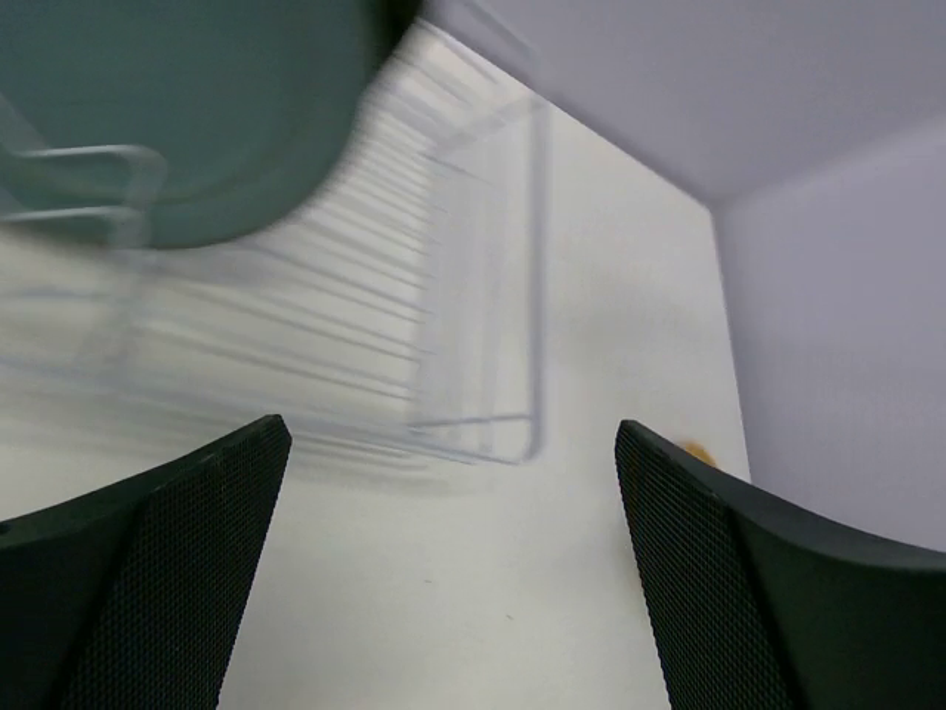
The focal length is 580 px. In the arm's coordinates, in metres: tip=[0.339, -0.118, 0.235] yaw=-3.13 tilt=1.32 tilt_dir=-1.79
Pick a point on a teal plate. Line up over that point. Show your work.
Teal plate: pixel (244, 89)
Spot straight below the gripper: (182, 493)
Error right in the image ≈ -0.040 m (measured in the arm's xy plane; from this camera angle, the point appears right of the landing spot)
Error up in the image ≈ 0.154 m
Image right, in the arm's axes = (cos(yaw), sin(yaw)) = (cos(-3.13), sin(-3.13)) = (-1.000, -0.012)
Image up, in the arm's axes = (-sin(yaw), cos(yaw)) = (0.012, -1.000)
Move = error right × image right + error up × image up = -0.040 × (-1.000, -0.012) + 0.154 × (0.012, -1.000) = (0.042, -0.154) m
Target = tip + move = (0.339, -0.118) + (0.042, -0.154) = (0.381, -0.272) m
Length of the move = √(0.042² + (-0.154)²) = 0.160 m
Lined up before moving (within 0.02 m)? 0.160 ≥ 0.02, so no
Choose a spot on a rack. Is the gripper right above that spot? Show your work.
Rack: pixel (379, 318)
Spot straight below the gripper: (182, 493)
Error right in the image ≈ 0.109 m
Error up in the image ≈ 0.133 m
Image right, in the arm's axes = (cos(yaw), sin(yaw)) = (cos(-3.13), sin(-3.13)) = (-1.000, -0.012)
Image up, in the arm's axes = (-sin(yaw), cos(yaw)) = (0.012, -1.000)
Move = error right × image right + error up × image up = 0.109 × (-1.000, -0.012) + 0.133 × (0.012, -1.000) = (-0.107, -0.134) m
Target = tip + move = (0.339, -0.118) + (-0.107, -0.134) = (0.232, -0.252) m
Length of the move = √((-0.107)² + (-0.134)²) = 0.171 m
Lined up (within 0.02 m)? 0.171 ≥ 0.02, so no
